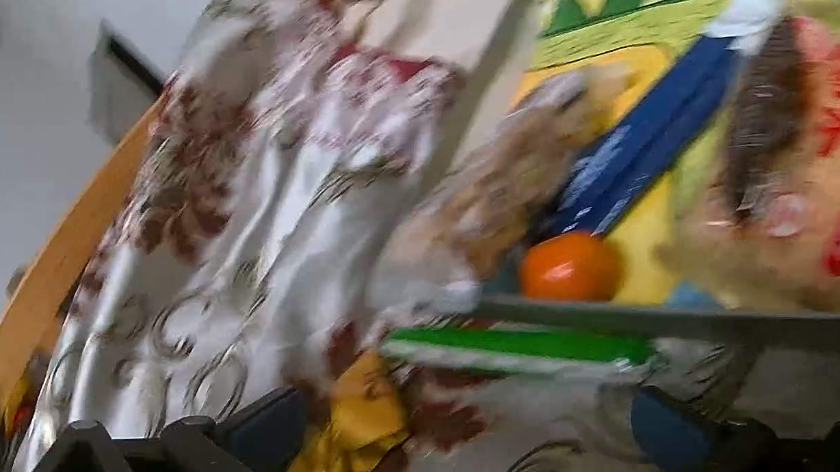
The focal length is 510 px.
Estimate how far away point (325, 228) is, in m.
0.29
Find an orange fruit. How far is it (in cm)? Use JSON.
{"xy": [574, 264], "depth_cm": 17.2}
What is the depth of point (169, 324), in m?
0.36
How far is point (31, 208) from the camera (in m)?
1.39
